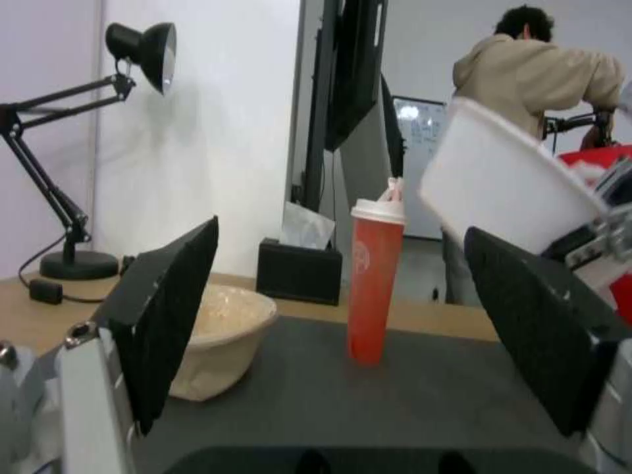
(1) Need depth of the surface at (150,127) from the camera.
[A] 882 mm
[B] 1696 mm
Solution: [A] 882 mm
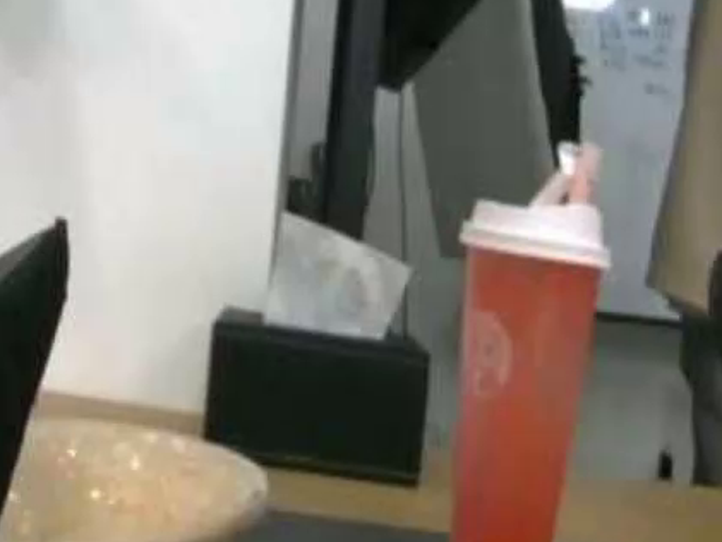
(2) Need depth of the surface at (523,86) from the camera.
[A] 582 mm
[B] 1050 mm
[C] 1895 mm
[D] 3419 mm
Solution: [C] 1895 mm
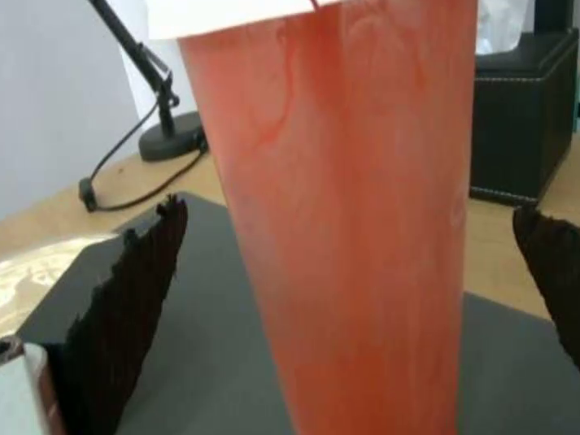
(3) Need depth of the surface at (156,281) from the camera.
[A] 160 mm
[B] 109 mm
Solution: [B] 109 mm
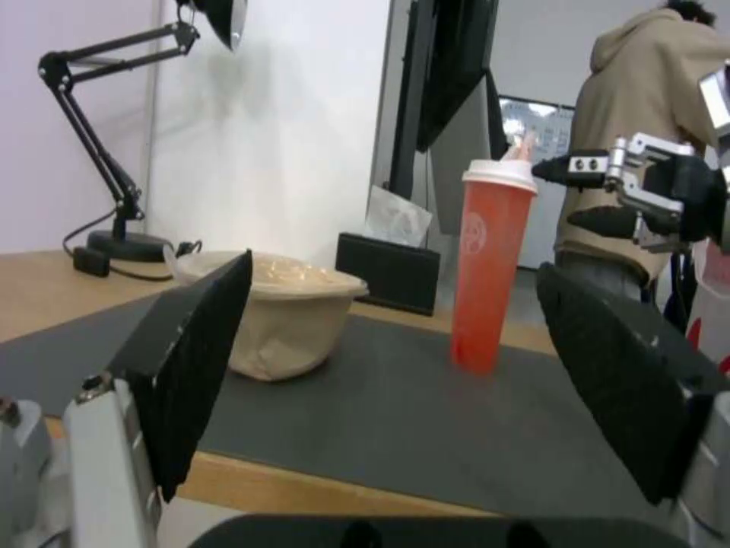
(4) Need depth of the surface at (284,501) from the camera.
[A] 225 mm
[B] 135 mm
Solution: [A] 225 mm
